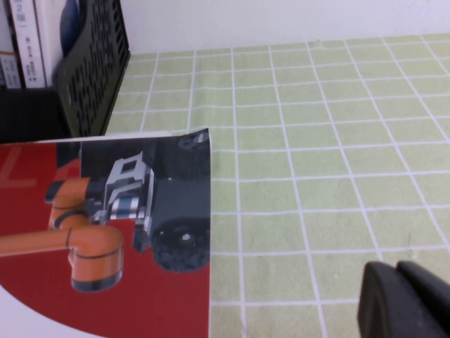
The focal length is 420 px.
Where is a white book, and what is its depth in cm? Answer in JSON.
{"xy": [25, 17], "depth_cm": 28.1}
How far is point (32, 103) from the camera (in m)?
0.302
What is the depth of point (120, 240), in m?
0.246
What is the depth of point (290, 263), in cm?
29.7
